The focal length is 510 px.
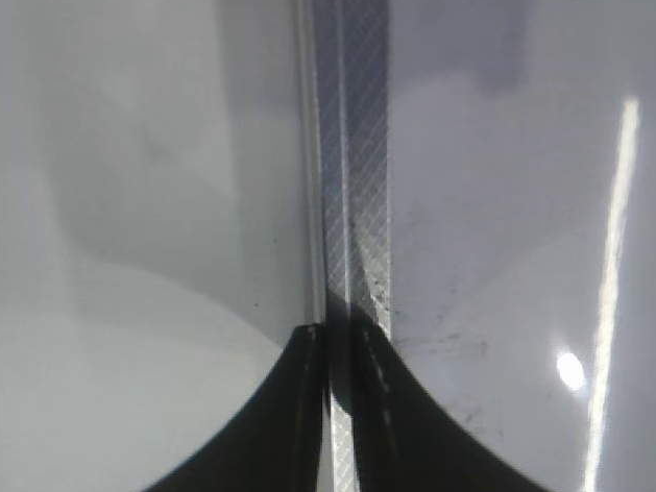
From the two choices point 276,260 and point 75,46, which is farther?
point 276,260

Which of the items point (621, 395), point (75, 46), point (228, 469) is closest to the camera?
point (228, 469)

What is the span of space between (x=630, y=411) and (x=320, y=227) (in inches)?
4.23

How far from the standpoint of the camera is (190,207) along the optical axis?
0.108 m

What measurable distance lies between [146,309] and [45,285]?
20mm

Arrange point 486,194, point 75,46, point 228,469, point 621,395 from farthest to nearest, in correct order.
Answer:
point 621,395 > point 486,194 > point 75,46 > point 228,469

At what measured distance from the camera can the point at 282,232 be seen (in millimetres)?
114

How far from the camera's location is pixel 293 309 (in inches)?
4.78

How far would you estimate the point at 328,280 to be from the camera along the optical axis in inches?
4.38

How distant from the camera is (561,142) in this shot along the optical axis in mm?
114

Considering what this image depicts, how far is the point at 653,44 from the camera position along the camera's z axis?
0.111 m

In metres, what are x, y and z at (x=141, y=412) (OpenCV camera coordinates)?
(-0.043, 0.039, 0.122)

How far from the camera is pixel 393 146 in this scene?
105 millimetres

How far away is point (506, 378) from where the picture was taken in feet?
0.435

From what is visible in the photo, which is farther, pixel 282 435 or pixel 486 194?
pixel 486 194

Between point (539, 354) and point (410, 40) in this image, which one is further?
point (539, 354)

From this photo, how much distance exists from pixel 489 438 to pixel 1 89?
137 mm

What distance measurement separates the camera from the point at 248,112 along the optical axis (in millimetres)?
104

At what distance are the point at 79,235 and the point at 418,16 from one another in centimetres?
8.0

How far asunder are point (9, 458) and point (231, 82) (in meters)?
0.097

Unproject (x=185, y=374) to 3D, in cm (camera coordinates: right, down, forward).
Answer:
(-3.3, 3.0, 12.1)

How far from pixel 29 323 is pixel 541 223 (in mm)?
114

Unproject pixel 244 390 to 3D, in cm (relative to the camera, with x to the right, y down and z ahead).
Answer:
(-2.0, 3.5, 12.6)
